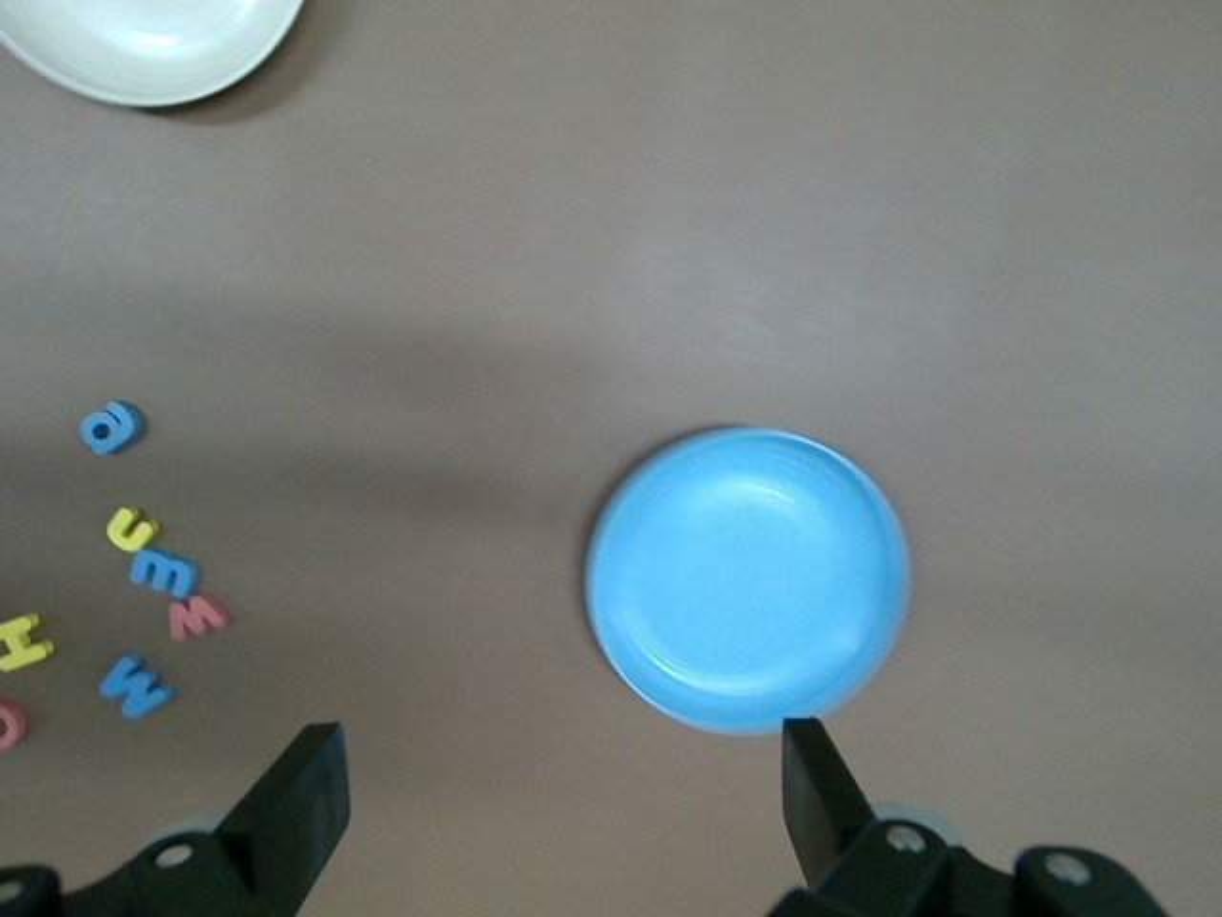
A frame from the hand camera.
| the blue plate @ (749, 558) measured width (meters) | 0.20 |
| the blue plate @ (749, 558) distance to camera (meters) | 0.48 |
